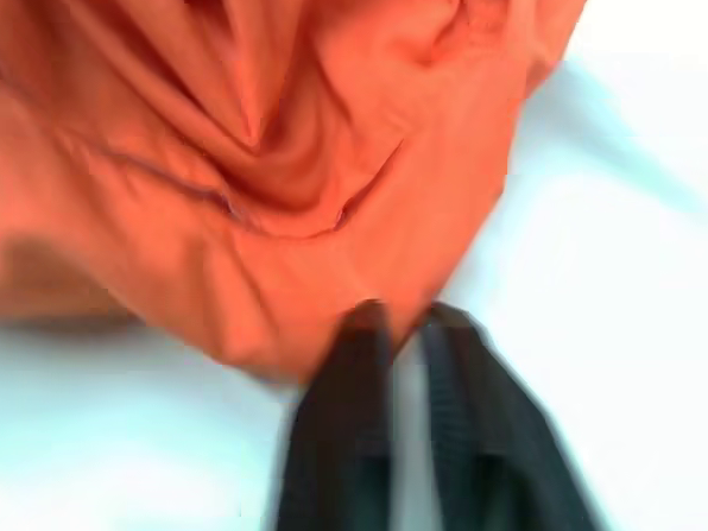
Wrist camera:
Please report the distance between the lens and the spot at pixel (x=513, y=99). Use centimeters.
I'd say 11.2 centimeters.

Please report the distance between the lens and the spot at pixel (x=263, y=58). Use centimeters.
I'd say 10.0 centimeters.

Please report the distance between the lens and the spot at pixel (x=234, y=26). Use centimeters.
I'd say 9.5 centimeters.

